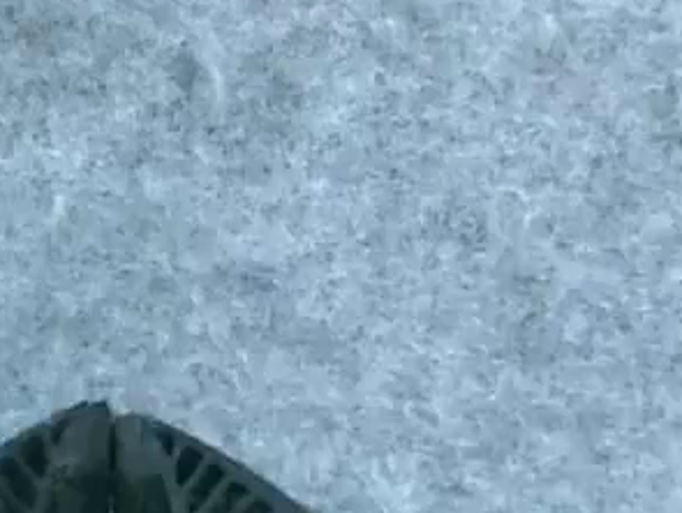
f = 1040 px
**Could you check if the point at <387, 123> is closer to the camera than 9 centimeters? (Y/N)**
N.

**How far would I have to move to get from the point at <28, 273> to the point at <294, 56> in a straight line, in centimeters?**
Approx. 4.9 centimeters.

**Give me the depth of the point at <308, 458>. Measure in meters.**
Approx. 0.141 meters.

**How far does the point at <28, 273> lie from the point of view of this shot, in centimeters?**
Approx. 14.3 centimeters.

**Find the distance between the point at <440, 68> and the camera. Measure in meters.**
Approx. 0.149 meters.

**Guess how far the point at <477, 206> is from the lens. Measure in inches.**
Approx. 5.8 inches.

